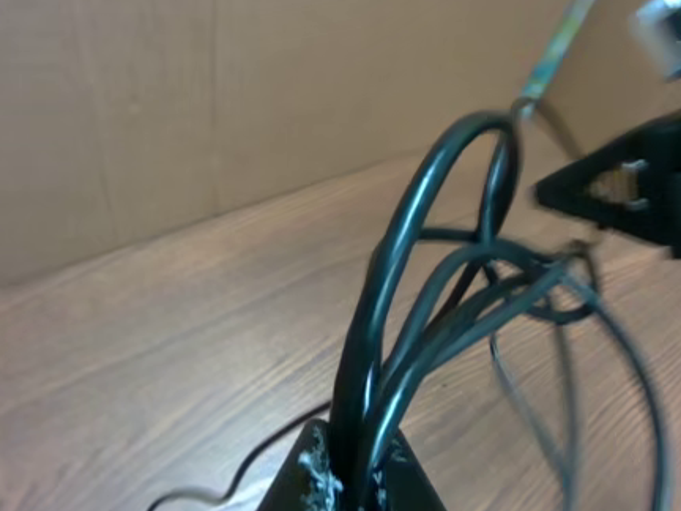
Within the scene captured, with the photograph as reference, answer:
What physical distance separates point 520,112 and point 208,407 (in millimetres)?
914

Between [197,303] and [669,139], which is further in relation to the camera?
[197,303]

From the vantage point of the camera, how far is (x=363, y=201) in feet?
2.906

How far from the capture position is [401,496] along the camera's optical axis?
67mm

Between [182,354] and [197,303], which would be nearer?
[182,354]

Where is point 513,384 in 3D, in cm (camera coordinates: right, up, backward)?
(24.4, -18.2, -71.0)

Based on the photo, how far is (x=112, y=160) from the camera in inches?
24.69

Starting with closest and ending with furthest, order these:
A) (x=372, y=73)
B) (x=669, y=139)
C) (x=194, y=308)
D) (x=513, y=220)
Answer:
(x=669, y=139)
(x=194, y=308)
(x=372, y=73)
(x=513, y=220)

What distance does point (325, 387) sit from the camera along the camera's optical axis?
2.160ft

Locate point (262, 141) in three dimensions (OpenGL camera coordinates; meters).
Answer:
(-0.112, 0.164, -0.746)

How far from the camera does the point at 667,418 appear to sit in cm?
71.9

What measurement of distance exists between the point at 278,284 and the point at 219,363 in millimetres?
146

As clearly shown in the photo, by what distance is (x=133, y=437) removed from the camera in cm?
58.1

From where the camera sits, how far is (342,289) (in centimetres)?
76.2

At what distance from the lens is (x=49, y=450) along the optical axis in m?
0.559

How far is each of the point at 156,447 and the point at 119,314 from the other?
0.187 m

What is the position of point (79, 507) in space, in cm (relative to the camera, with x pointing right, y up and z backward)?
(-26.9, -25.9, -52.9)

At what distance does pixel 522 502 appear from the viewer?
607mm

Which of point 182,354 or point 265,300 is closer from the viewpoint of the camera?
point 182,354

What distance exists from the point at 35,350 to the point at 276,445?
31.2cm

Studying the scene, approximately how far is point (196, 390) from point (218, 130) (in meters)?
0.334

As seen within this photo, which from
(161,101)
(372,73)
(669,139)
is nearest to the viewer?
(669,139)

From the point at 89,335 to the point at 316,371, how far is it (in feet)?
0.943
